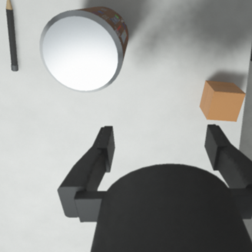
horizontal and vertical end effector correction for the pencil @ 11,35:
18 cm left; 7 cm up
horizontal and vertical end effector correction for the can @ 85,48:
6 cm left; 8 cm up
the block @ 221,100 horizontal side vs hand:
right
